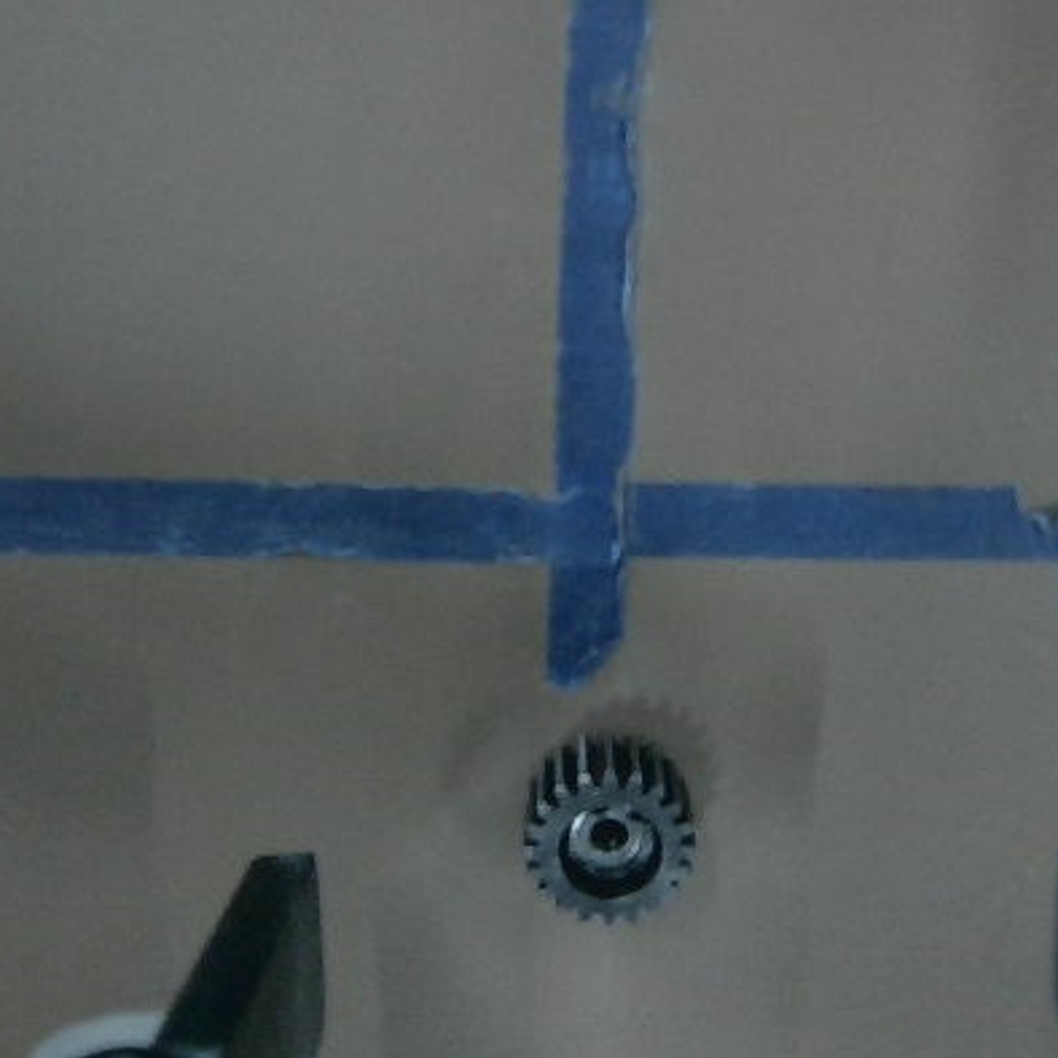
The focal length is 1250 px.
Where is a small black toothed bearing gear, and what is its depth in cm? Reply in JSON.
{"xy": [610, 831], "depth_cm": 16.3}
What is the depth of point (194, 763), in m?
0.16
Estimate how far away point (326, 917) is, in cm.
16.8
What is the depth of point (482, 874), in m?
0.17
